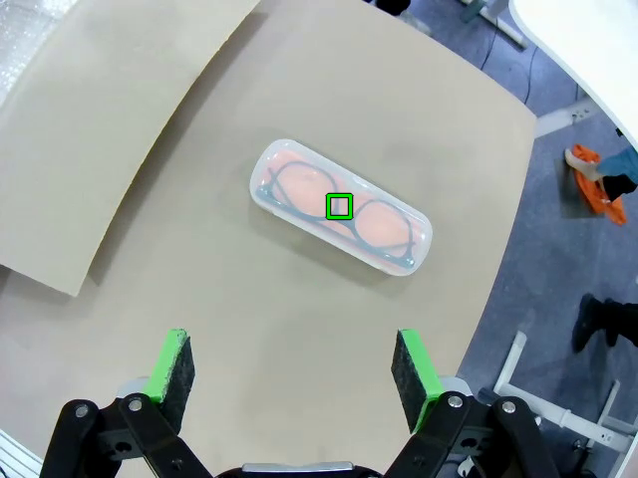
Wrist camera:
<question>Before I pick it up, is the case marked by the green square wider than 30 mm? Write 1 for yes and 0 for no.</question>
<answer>1</answer>
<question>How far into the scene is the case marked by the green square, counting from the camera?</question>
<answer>Around 303 mm</answer>
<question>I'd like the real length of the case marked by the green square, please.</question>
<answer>Around 161 mm</answer>
